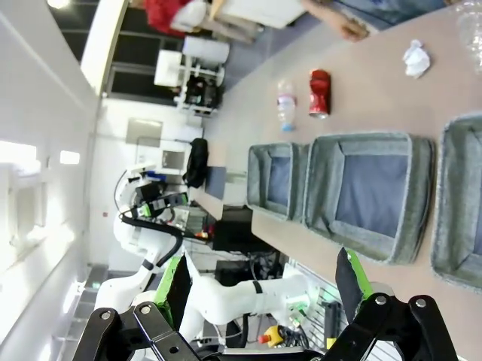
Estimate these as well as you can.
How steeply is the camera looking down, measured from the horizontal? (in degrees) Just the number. 21
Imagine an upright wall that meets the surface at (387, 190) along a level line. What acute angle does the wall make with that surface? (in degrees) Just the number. 88
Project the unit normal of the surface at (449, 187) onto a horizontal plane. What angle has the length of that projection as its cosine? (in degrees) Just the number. 1
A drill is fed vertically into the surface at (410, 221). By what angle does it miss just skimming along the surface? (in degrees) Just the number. 2
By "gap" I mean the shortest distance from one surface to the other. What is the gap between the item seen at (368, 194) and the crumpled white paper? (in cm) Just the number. 11.9
